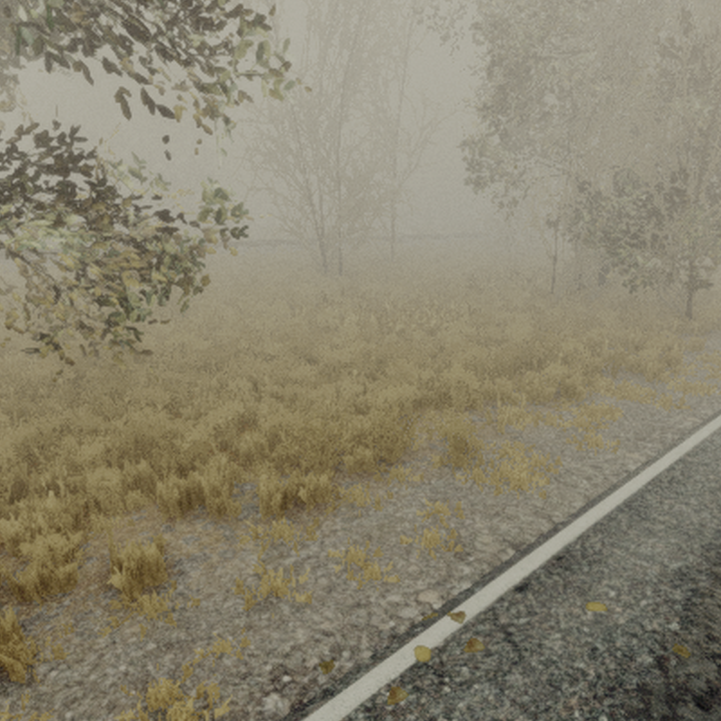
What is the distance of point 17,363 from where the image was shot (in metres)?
10.5

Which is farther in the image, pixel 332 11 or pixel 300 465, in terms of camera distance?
pixel 332 11

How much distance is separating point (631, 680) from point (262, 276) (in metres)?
21.3

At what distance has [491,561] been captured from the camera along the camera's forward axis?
4.85 metres

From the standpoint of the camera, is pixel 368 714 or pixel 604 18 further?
pixel 604 18

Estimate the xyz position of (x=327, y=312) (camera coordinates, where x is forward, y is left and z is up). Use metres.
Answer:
(14.13, 0.74, 1.05)

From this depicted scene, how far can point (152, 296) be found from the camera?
8.07m

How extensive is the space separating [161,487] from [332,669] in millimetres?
2887

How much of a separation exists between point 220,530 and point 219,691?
6.70 feet

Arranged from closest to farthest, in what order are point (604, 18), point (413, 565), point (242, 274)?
point (413, 565) < point (604, 18) < point (242, 274)

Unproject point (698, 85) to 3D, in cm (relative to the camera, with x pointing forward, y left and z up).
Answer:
(1425, -825, 658)

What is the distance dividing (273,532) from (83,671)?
186 cm

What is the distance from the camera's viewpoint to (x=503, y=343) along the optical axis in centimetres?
1342

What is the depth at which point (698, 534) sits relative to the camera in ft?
16.0

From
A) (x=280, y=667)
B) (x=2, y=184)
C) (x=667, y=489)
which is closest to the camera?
(x=280, y=667)

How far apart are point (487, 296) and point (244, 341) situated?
8.71 metres

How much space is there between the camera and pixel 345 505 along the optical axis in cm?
597

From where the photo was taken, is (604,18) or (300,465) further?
(604,18)

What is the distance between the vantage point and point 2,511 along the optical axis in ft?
20.0

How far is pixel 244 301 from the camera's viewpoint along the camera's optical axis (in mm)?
15579

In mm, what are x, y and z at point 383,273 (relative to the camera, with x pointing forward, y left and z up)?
(25576, -1084, 3621)

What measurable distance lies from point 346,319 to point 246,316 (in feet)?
10.5

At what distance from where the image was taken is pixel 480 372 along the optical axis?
412 inches
